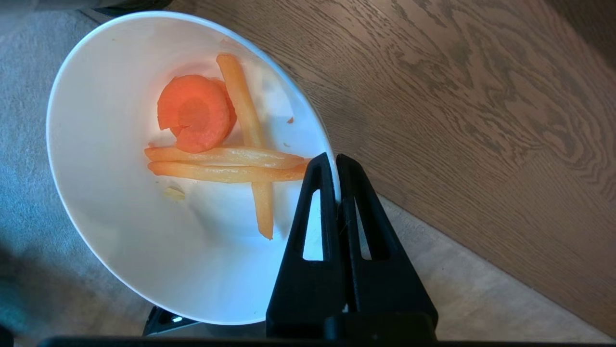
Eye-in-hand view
Operator: Find the distance between point column 596, row 230 and the camera.
[A] 72.4 cm
[B] 49.3 cm
Robot: [A] 72.4 cm
Operator: Can you tell how far point column 505, row 212 is from the camera?
[A] 69.9 cm
[B] 18.7 cm
[C] 45.1 cm
[D] 29.0 cm
Robot: [A] 69.9 cm
Operator: How far would I have to move to get from point column 505, row 212 to point column 106, row 133 in a straight line?
[A] 304.8 cm
[B] 154.8 cm
[C] 78.6 cm
[D] 39.9 cm
Robot: [C] 78.6 cm
Operator: Is it the case that point column 480, row 194 is closer to the camera than point column 406, row 67?
[A] No
[B] Yes
Robot: [A] No
Operator: What distance is point column 505, row 36 from the camera at?
[A] 29.1 cm
[B] 51.4 cm
[C] 9.4 cm
[D] 16.5 cm
Robot: [B] 51.4 cm
Operator: Estimate the camera's range to point column 246, row 13.
[A] 50.0 cm
[B] 16.8 cm
[C] 34.8 cm
[D] 24.2 cm
Robot: [A] 50.0 cm
Operator: Say the depth of point column 106, row 133.
[A] 9.4 cm
[B] 19.3 cm
[C] 13.5 cm
[D] 6.6 cm
Robot: [C] 13.5 cm
